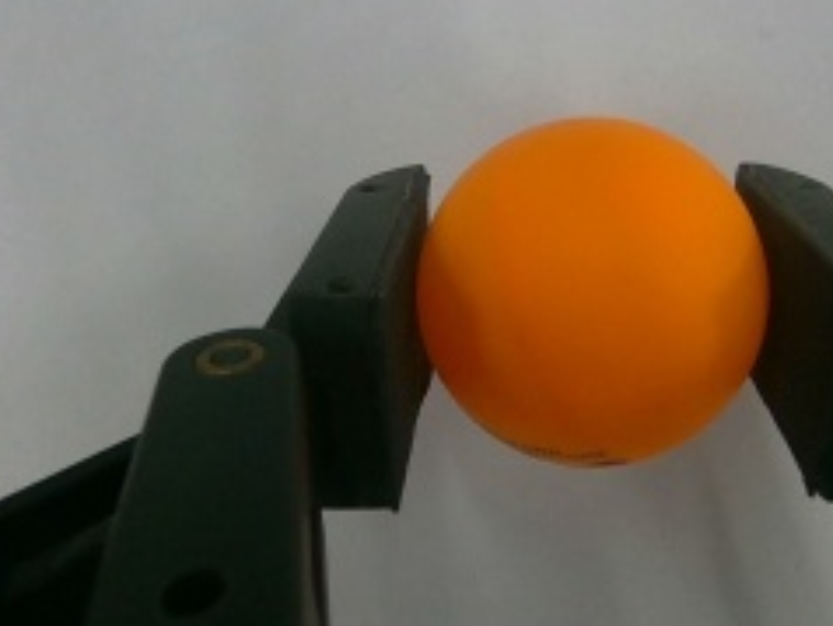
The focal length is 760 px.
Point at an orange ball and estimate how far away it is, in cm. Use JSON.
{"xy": [593, 264], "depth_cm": 8.4}
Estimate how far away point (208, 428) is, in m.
0.06
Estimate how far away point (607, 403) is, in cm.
8.4
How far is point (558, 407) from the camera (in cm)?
8.4
